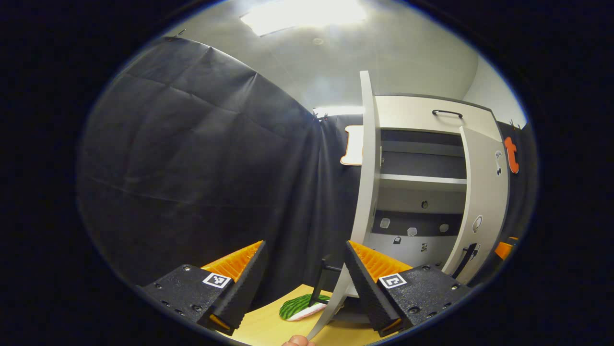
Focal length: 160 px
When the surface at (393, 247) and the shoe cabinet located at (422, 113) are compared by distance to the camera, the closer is the shoe cabinet located at (422, 113).
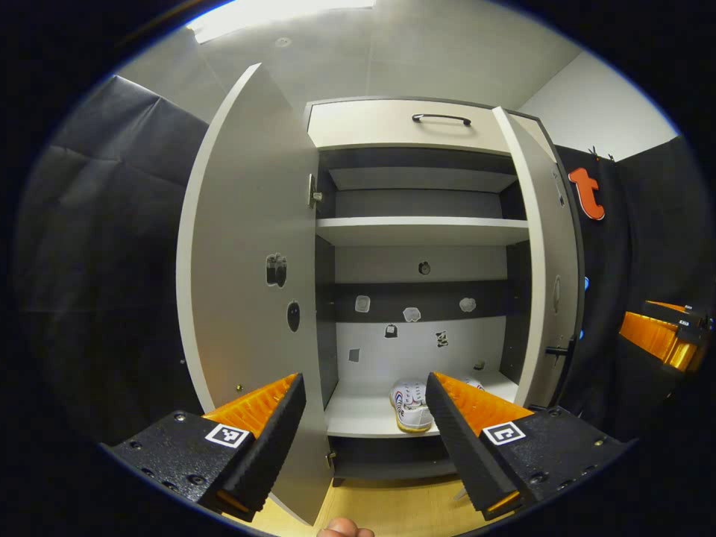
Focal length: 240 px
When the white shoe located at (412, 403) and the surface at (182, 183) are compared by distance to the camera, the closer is the white shoe located at (412, 403).
